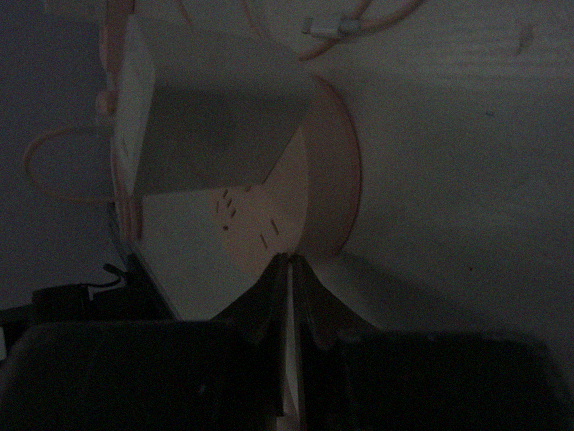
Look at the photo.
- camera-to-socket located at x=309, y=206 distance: 135 mm
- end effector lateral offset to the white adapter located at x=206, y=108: left 25 mm
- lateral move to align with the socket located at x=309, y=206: right 7 mm
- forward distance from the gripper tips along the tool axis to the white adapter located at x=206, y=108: 11 mm
